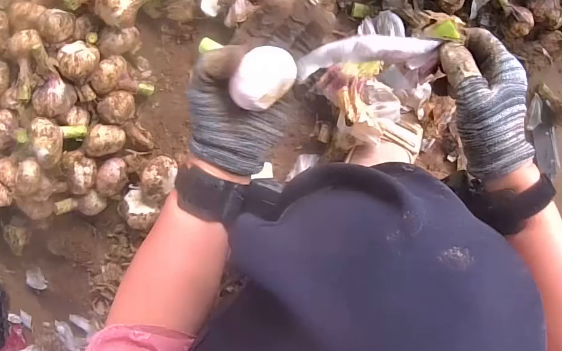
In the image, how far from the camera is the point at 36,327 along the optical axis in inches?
25.03

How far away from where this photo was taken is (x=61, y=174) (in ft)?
1.47

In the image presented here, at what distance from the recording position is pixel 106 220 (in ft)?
1.86

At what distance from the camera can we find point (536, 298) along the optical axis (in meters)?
0.10

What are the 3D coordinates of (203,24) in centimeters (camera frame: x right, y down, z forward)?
(-10.7, -20.0, 47.1)

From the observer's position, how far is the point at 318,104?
49.1cm

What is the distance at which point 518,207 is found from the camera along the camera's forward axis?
0.24 m

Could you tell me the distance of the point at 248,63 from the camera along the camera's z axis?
26.4 centimetres

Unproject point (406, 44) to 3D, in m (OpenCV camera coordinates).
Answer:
(0.093, -0.101, 0.265)

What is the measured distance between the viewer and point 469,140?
25.3 cm

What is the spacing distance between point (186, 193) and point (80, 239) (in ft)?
1.28

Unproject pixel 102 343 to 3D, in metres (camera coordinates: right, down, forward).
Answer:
(-0.150, 0.134, 0.264)

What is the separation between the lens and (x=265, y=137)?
0.31 meters
